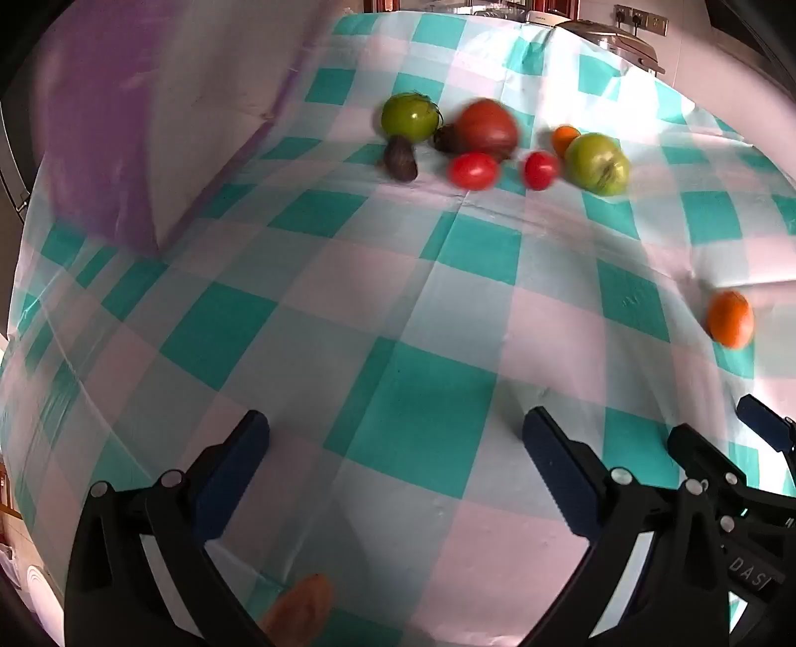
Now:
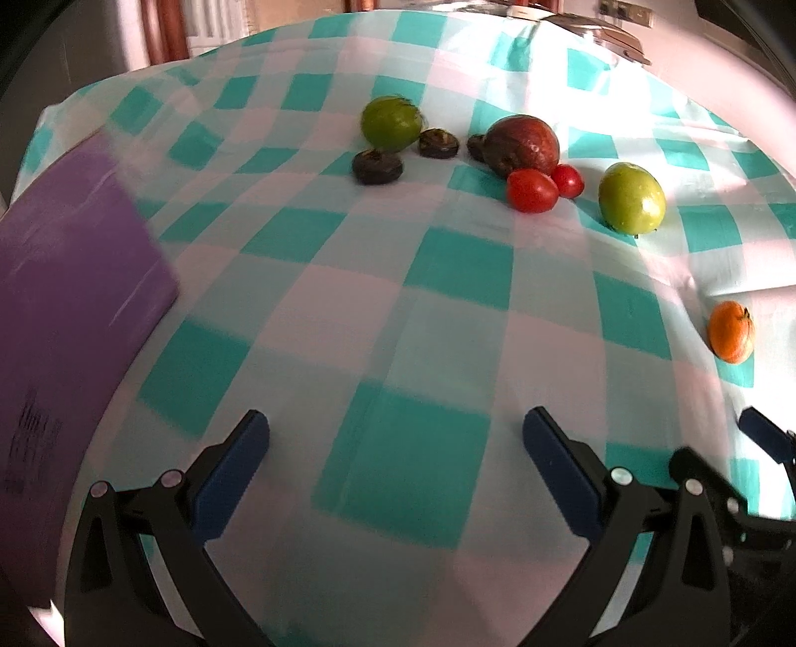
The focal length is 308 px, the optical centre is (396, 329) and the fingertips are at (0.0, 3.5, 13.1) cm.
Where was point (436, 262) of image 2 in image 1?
[446, 248]
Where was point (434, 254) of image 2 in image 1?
[445, 240]
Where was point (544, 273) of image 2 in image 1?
[549, 257]
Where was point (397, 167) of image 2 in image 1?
[414, 158]
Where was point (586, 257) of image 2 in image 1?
[590, 245]
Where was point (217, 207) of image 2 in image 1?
[243, 188]
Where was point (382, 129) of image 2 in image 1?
[400, 123]
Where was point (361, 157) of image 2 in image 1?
[380, 148]
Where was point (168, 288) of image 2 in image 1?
[190, 262]
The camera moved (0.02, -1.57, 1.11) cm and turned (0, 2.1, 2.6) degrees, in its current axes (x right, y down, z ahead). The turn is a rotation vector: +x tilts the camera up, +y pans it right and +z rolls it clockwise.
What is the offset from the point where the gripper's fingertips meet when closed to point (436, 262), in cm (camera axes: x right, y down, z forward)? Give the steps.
Match in image 1: (446, 248)
Lens distortion: too large to triangulate
Estimated depth ≈ 16.0 cm
Right of the camera = (x - centre x) * depth / focal length = (436 - 396) * 16.0 / 308 = 2.1 cm
Down from the camera = (y - centre y) * depth / focal length = (262 - 329) * 16.0 / 308 = -3.5 cm
Offset = (right, down, depth) - fingertips = (2.1, -3.5, 16.0) - (0.0, 3.5, 13.1) = (2.1, -7.0, 2.9) cm
Is that point where the fingertips would close? no
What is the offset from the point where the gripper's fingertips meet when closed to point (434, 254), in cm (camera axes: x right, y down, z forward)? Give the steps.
Match in image 1: (445, 240)
Lens distortion: too large to triangulate
Estimated depth ≈ 16.4 cm
Right of the camera = (x - centre x) * depth / focal length = (434 - 396) * 16.4 / 308 = 2.0 cm
Down from the camera = (y - centre y) * depth / focal length = (254 - 329) * 16.4 / 308 = -4.0 cm
Offset = (right, down, depth) - fingertips = (2.0, -4.0, 16.4) - (0.0, 3.5, 13.1) = (2.0, -7.5, 3.3) cm
Is that point where the fingertips would close? no
